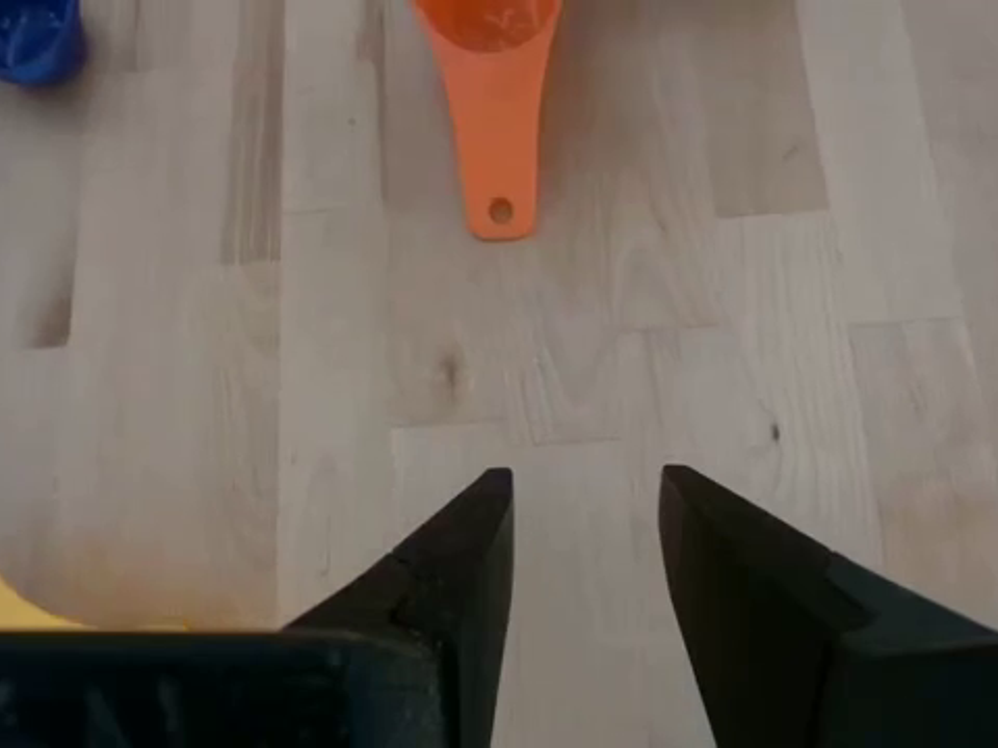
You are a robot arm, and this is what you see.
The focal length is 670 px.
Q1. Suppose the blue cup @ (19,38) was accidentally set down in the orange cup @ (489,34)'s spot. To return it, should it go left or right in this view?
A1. left

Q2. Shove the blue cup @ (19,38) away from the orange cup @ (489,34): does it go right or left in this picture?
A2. left

